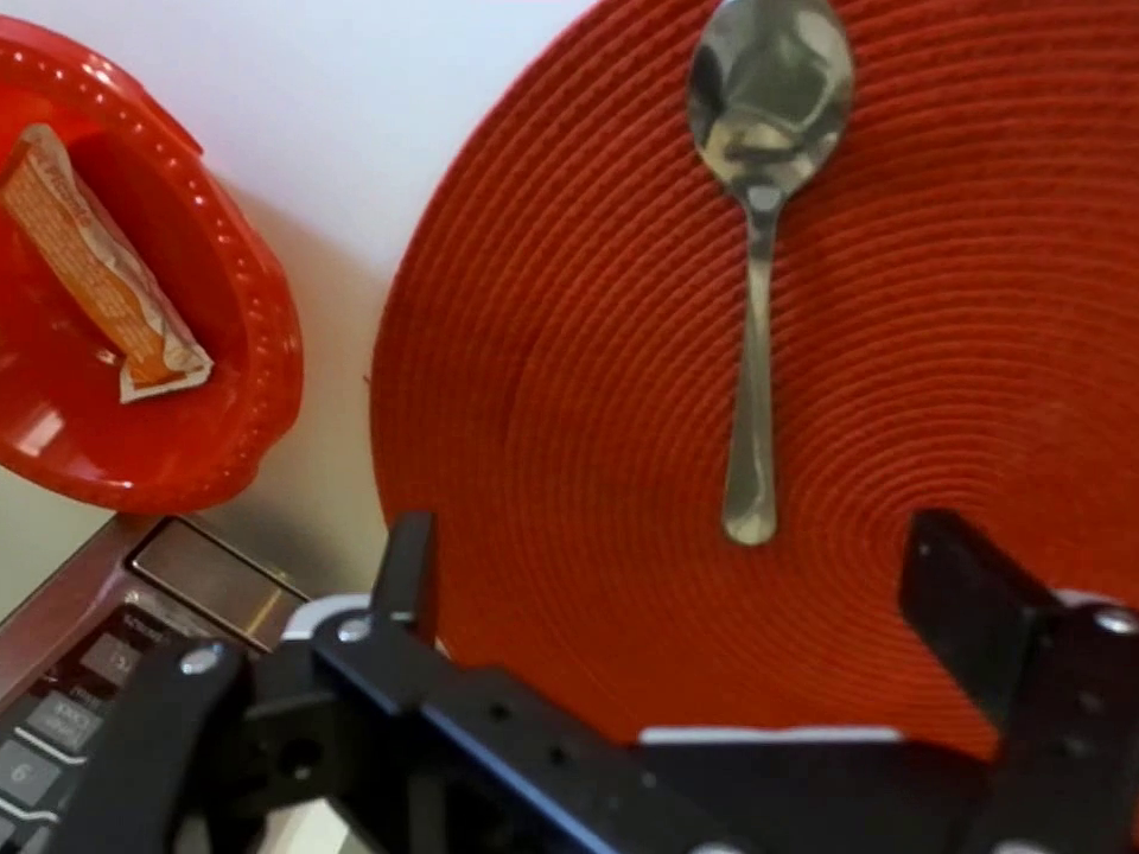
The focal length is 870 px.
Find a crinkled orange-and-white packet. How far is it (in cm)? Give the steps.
Position in the image: (48, 199)
Endpoints: (66, 288), (131, 244)
Size in the image = sqrt((131 - 66)^2 + (288 - 244)^2) = 78 px
True size: about 2.5 cm
Distance = focal length * true size / size in the image = 870 * 2.5 / 78 = 27.9 cm
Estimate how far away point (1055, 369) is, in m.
0.23
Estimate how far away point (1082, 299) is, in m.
0.21
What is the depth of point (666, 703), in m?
0.33
